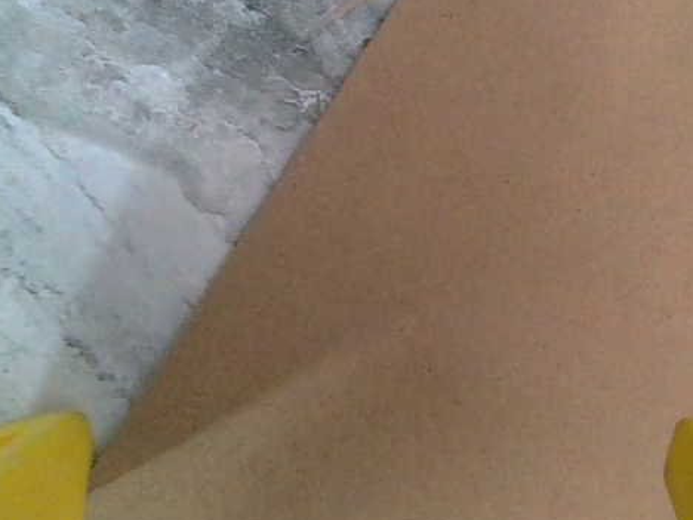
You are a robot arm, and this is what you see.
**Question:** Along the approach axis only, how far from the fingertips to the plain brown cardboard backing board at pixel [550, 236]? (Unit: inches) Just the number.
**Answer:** 1.9

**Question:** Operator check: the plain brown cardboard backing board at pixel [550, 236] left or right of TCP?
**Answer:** right

